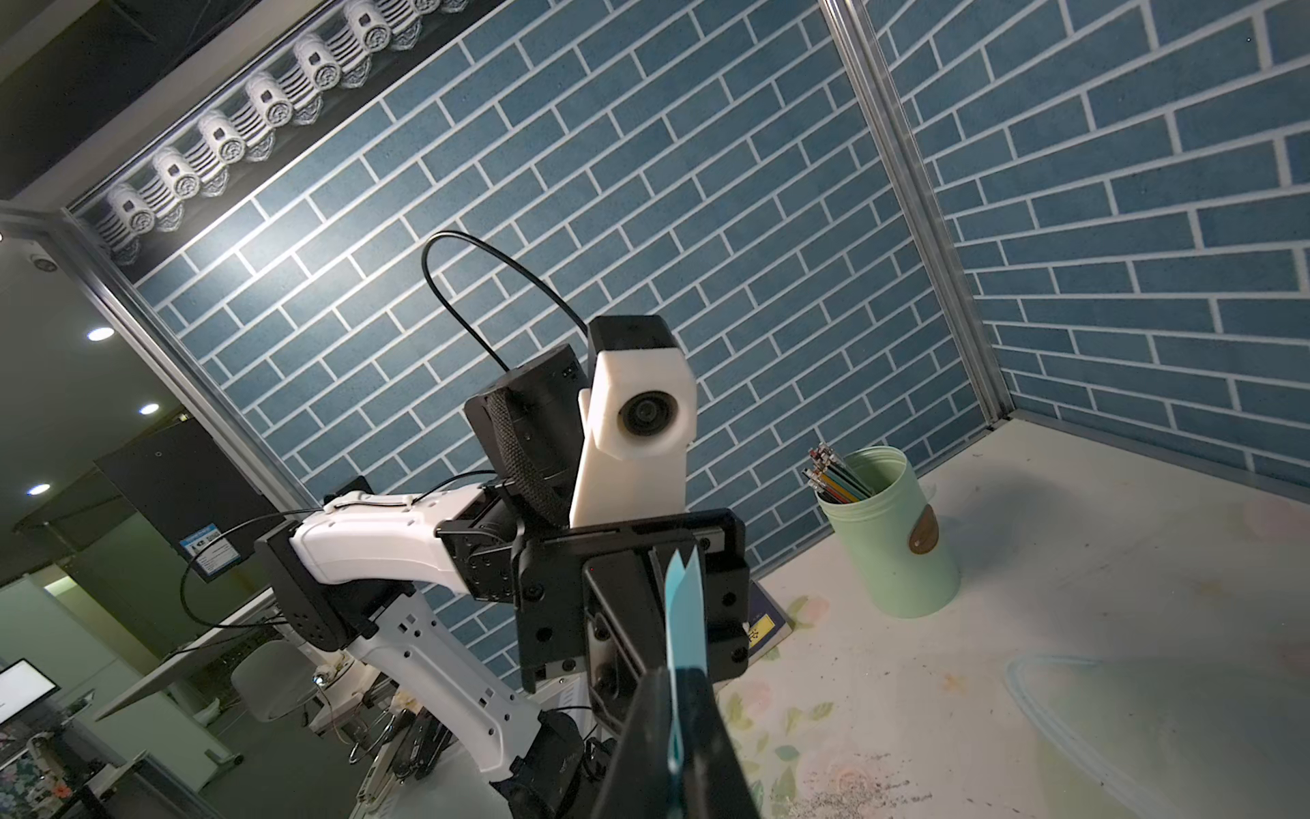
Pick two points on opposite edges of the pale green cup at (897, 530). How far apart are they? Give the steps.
True size ≈ 9.7 cm
Edges: (850, 556), (932, 512)
Size in the image = √((932 - 850)² + (556 - 512)²) = 93 px
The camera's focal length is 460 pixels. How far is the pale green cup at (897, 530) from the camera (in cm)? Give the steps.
Depth = focal length × true size / size in the image = 460 × 9.7 / 93 = 48.0 cm
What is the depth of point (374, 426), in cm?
68.2
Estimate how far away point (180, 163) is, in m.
0.571
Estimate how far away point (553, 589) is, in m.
0.182
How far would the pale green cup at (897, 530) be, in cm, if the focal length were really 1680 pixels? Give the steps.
Depth = focal length × true size / size in the image = 1680 × 9.7 / 93 = 175.2 cm
